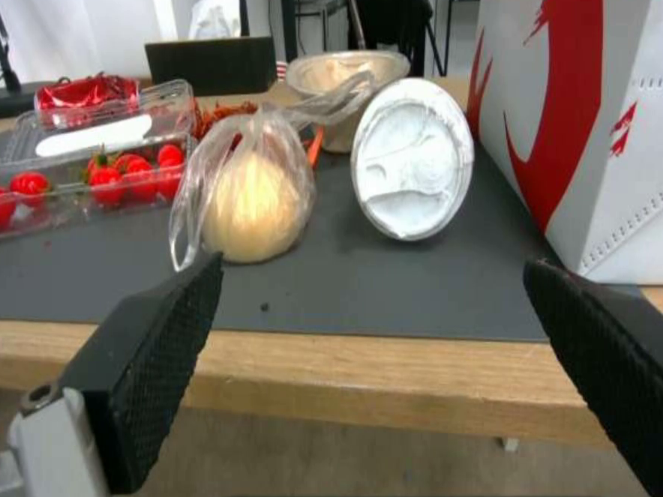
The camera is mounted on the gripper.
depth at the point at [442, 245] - 279 mm
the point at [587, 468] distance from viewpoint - 965 mm
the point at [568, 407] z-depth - 170 mm
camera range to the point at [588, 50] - 209 mm
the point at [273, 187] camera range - 270 mm
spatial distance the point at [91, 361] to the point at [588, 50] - 263 mm
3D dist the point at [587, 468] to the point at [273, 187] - 1125 mm
